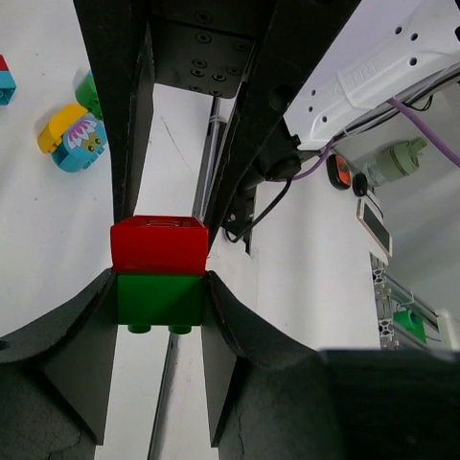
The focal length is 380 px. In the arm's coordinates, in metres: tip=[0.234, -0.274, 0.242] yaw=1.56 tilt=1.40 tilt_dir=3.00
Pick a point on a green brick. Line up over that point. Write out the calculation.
Green brick: at (151, 299)
Where the gripper would land: (2, 351)
Error right in the picture ~ -0.010 m (measured parallel to the ground, though from here the point appears right of the landing spot)
Error up in the picture ~ -0.013 m (measured parallel to the ground, though from here the point appears above the landing spot)
Picture right, in the arm's axes = (cos(yaw), sin(yaw)) = (cos(1.56), sin(1.56)) = (0.011, 1.000)
Picture up, in the arm's axes = (-sin(yaw), cos(yaw)) = (-1.000, 0.011)
Move = error right * picture right + error up * picture up = -0.010 * (0.011, 1.000) + (-0.013) * (-1.000, 0.011) = (0.013, -0.010) m
New position = tip + move = (0.234, -0.274) + (0.013, -0.010) = (0.247, -0.284) m
Distance to move = sqrt(0.013**2 + (-0.010)**2) = 0.016 m
Lined up before the move (within 0.02 m)? 0.016 < 0.02, so yes
